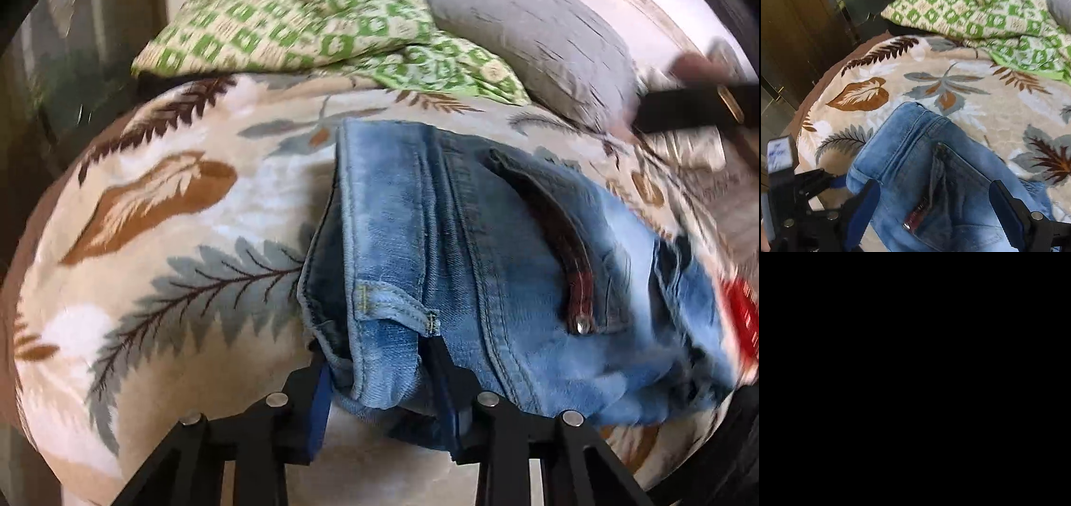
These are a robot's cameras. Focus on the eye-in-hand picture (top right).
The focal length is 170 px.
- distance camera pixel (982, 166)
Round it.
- Roughly 0.18 metres from the viewpoint.
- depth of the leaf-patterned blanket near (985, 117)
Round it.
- It's about 0.27 metres away.
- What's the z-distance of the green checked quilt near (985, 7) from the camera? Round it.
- 0.31 metres.
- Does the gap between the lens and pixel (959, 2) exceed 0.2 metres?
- yes
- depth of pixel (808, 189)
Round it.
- 0.19 metres from the camera.
